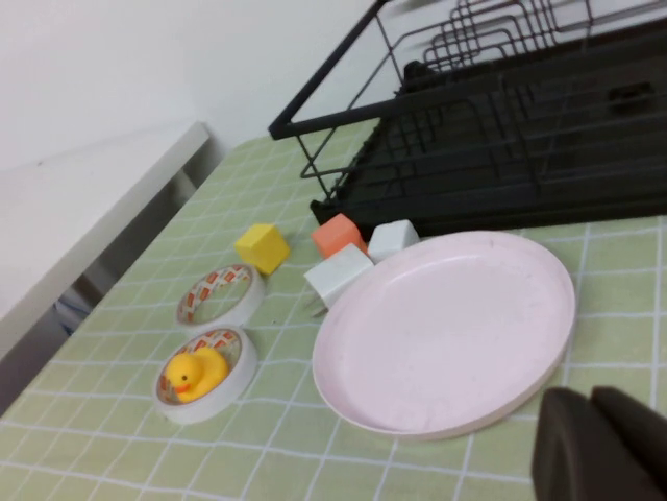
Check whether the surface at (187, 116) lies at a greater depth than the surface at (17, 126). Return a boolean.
False

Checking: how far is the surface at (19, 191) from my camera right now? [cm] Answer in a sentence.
The surface at (19, 191) appears at a camera distance of 110.7 cm.

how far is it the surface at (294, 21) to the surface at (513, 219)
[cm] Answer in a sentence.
The distance of the surface at (294, 21) from the surface at (513, 219) is about 45.4 cm.

